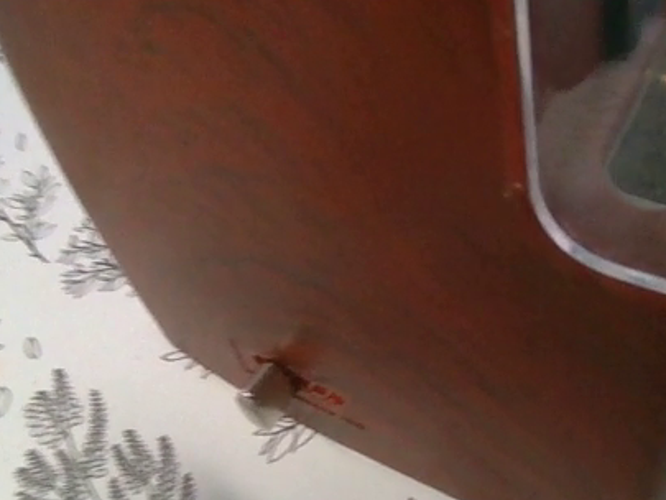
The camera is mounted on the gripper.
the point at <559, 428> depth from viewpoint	7.9 cm
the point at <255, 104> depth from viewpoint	7.2 cm
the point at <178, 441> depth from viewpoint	12.9 cm
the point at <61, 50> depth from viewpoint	8.7 cm
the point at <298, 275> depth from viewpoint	9.0 cm
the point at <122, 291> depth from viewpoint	15.3 cm
